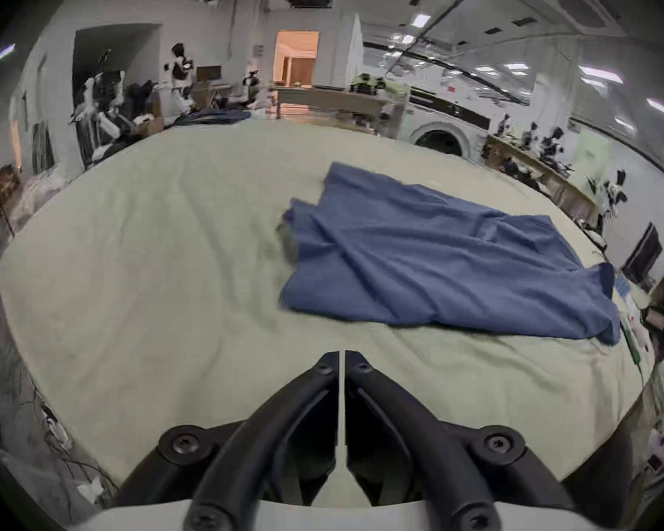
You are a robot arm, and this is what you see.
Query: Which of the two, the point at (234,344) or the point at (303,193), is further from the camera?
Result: the point at (303,193)
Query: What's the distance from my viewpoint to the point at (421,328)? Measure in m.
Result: approx. 0.187 m
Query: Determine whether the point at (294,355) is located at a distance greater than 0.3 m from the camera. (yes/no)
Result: no
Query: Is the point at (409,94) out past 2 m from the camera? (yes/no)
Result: no
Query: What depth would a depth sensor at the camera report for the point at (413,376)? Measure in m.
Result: approx. 0.153 m
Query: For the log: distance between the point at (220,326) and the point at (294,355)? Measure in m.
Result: approx. 0.066 m
